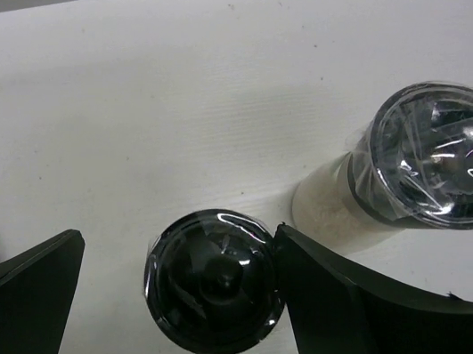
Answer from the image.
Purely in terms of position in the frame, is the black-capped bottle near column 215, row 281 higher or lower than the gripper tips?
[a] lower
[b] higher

a

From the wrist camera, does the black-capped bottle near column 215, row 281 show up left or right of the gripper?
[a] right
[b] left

a

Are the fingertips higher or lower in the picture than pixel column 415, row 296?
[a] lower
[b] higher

b

